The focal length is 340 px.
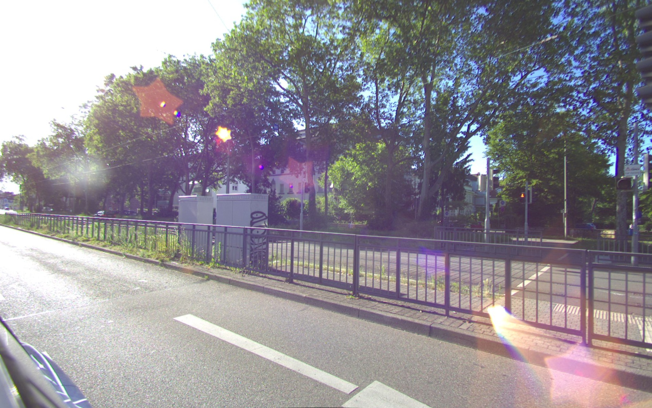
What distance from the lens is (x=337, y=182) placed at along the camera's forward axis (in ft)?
147

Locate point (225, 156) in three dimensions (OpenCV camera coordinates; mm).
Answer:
(-12268, -5813, 43681)

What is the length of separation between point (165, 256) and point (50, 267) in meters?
2.55

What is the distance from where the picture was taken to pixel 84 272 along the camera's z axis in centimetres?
761

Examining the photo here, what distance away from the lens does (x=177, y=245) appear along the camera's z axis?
946 centimetres

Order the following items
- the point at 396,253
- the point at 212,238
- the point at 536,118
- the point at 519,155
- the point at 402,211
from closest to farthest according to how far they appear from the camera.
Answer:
the point at 212,238
the point at 396,253
the point at 536,118
the point at 519,155
the point at 402,211

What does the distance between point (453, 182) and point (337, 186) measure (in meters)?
16.9

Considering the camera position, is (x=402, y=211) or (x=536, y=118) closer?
(x=536, y=118)

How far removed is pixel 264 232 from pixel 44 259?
6733 mm

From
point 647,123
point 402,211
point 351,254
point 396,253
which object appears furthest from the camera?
point 402,211

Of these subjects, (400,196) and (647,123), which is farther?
(400,196)

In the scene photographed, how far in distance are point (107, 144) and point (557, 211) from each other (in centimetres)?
4970

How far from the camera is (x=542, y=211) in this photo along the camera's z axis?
3820 centimetres

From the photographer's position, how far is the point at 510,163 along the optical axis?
39.2 meters

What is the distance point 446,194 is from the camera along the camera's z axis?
163 ft

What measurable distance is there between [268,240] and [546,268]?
7.67 metres

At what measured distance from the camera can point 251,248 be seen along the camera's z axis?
748 centimetres

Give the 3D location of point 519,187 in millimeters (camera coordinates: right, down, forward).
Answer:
(22398, -1679, 38305)

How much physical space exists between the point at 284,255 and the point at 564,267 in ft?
27.0

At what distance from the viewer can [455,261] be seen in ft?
34.2

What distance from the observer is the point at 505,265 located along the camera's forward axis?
383 inches

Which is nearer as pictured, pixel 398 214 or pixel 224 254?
pixel 224 254

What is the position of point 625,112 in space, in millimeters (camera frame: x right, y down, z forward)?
(14530, -4196, 16159)
